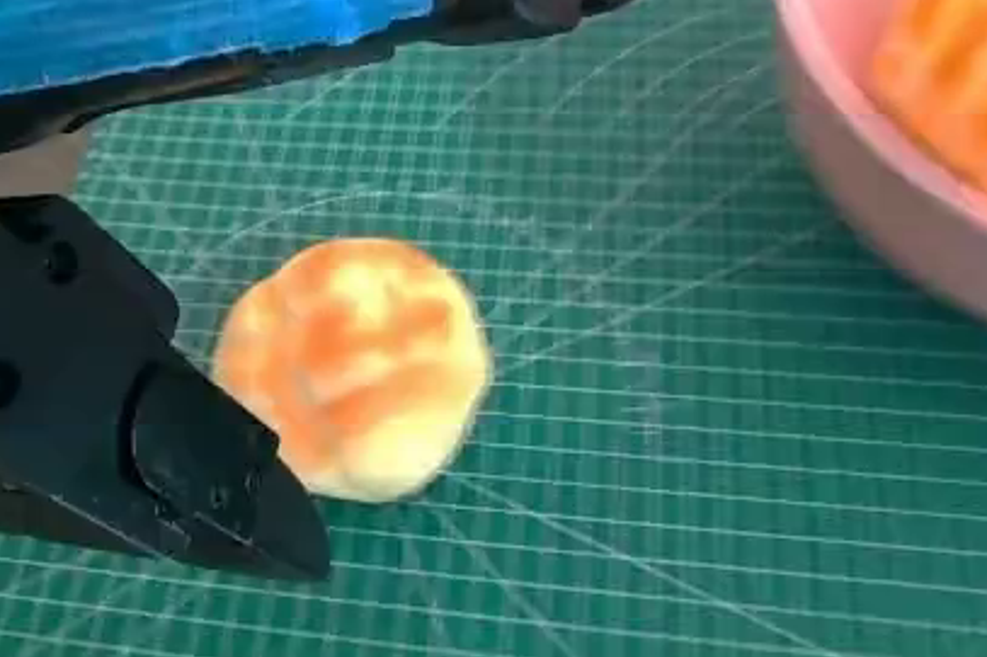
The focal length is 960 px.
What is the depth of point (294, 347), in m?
0.264
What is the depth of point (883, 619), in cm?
24.6
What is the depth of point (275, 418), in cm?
25.9
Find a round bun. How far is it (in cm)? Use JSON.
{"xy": [352, 350], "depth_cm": 26.1}
